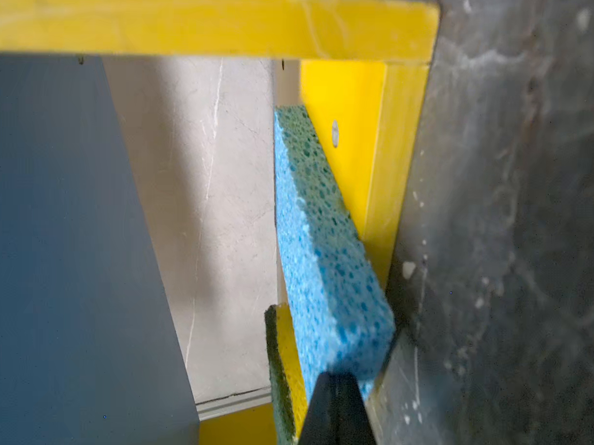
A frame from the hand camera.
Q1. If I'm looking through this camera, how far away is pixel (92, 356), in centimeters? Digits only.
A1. 19.6

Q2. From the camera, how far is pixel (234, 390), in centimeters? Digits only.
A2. 82.6

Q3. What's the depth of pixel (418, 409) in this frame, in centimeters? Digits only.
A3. 10.3

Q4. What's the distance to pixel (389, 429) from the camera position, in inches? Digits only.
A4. 5.1

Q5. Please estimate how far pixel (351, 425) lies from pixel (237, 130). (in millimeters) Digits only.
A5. 425

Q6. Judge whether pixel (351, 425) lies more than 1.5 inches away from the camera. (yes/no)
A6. yes

